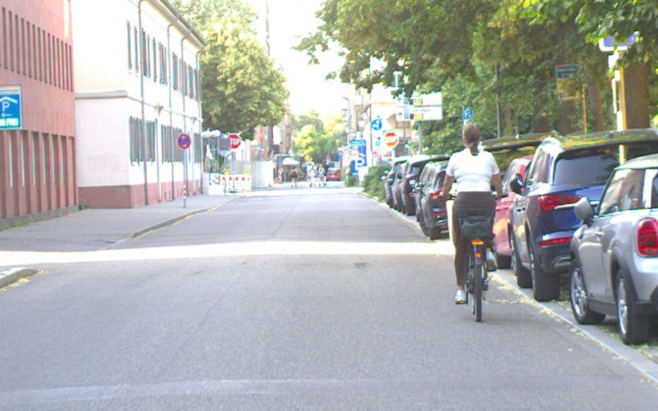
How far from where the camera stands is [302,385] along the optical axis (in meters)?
16.3

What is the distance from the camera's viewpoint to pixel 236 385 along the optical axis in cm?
1642

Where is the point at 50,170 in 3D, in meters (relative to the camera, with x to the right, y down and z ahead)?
(-7.61, -0.95, 67.33)

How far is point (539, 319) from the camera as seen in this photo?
75.2 feet

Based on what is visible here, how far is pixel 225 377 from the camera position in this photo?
17.0 metres

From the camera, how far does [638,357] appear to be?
18.2 metres

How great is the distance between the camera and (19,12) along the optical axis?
60.8 metres

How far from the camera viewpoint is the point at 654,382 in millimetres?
16285

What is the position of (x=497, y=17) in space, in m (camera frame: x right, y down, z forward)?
(3.54, -3.91, 51.58)

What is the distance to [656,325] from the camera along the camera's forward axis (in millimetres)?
18509

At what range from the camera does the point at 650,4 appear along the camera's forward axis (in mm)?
35862
